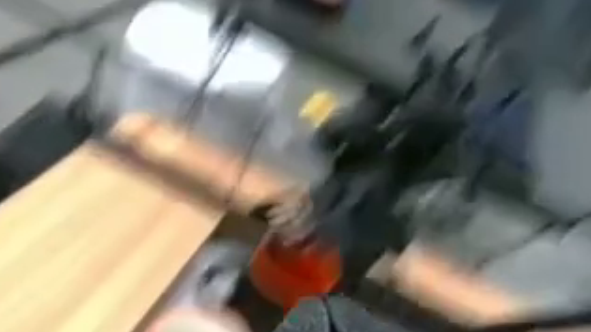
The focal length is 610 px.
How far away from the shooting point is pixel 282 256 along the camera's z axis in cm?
60.1

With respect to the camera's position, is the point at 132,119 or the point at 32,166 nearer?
the point at 32,166

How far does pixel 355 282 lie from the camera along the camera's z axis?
2.465 feet

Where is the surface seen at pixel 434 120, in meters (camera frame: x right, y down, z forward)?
(0.123, -0.039, 0.552)

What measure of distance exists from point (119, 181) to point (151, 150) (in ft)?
0.428

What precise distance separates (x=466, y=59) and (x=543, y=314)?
32.1 centimetres

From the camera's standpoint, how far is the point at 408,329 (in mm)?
745

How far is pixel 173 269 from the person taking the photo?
0.634 meters

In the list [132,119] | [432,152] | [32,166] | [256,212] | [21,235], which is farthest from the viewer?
[132,119]

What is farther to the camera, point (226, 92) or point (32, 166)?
point (226, 92)

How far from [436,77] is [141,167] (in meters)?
0.372

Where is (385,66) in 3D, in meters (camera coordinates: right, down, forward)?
(0.147, -0.162, 1.027)

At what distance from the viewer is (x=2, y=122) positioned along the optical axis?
2094mm

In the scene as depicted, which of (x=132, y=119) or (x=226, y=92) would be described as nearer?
(x=132, y=119)

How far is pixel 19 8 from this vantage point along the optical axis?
2.736 meters

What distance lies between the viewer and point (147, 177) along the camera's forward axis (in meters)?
0.742

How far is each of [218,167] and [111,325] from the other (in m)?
0.353

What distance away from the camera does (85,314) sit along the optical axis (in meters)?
0.548

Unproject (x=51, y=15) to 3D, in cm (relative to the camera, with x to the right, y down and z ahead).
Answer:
(-111.2, -67.9, 277.5)

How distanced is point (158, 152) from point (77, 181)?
0.164m

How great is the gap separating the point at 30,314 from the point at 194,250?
7.54 inches

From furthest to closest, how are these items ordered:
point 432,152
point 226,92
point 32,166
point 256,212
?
point 226,92
point 256,212
point 32,166
point 432,152

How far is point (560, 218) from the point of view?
102.9 centimetres
